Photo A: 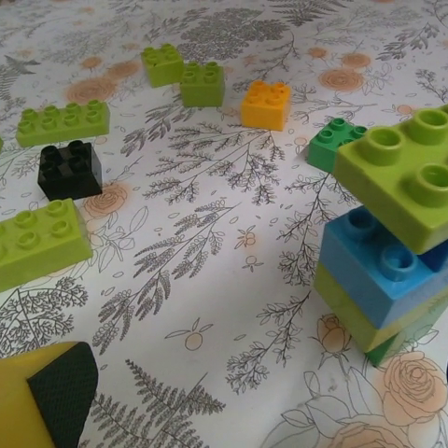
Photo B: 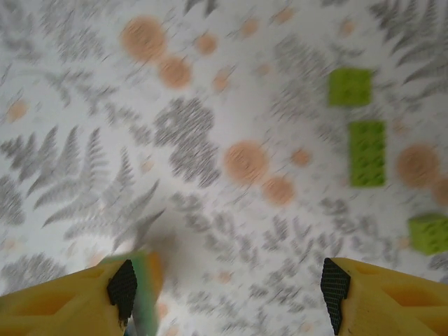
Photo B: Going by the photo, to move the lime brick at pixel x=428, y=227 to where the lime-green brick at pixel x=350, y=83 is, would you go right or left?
Left
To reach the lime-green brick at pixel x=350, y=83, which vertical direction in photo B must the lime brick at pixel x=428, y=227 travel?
Up
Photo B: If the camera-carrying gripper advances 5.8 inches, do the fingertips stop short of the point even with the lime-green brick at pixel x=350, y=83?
Yes
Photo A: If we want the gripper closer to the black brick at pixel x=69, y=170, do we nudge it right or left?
Left
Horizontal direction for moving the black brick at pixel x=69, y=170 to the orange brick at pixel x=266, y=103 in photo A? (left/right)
Right
